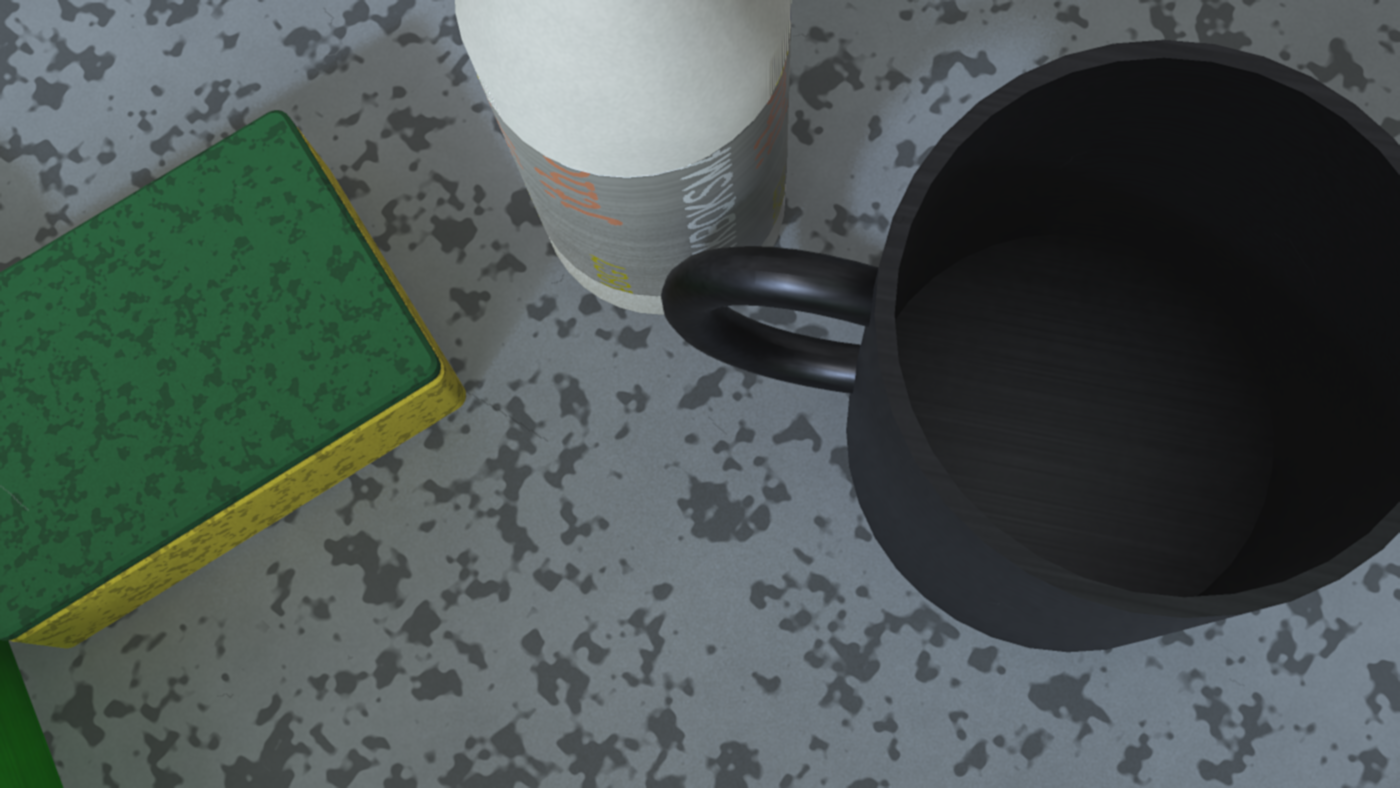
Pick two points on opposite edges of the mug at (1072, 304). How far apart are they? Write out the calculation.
Real span ~ 8.6 cm
Opposite edges: (967, 112), (1242, 614)
Span in the image = sqrt((1242 - 967)**2 + (614 - 112)**2) = 572 px
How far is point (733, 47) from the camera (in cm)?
24.3
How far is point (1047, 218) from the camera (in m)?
0.33
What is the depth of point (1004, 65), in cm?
35.7
